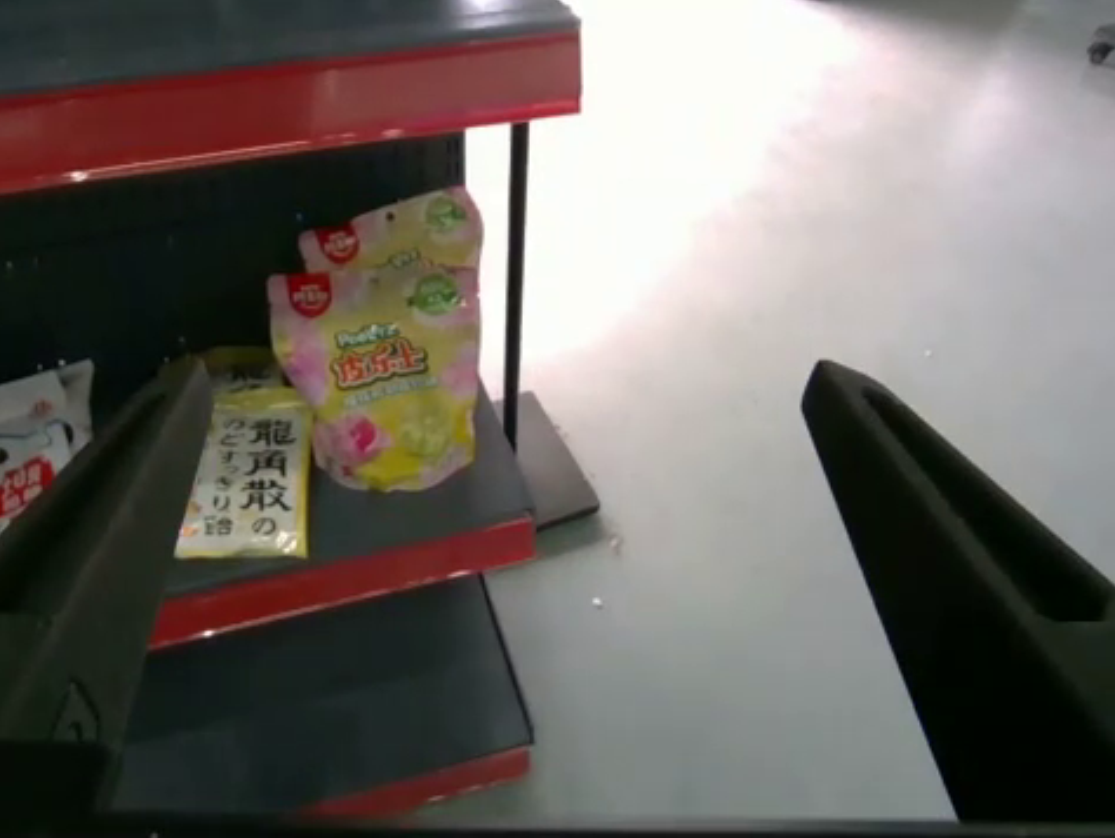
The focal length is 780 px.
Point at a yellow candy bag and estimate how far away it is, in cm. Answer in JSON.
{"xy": [370, 328], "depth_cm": 64.0}
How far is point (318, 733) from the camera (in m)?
1.001
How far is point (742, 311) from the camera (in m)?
1.698
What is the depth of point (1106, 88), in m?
2.427
